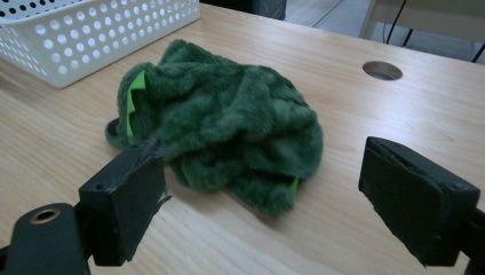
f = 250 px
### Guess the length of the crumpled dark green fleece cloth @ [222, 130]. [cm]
16.6

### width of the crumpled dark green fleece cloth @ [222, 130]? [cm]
10.6

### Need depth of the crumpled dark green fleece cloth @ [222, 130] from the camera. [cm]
18.2

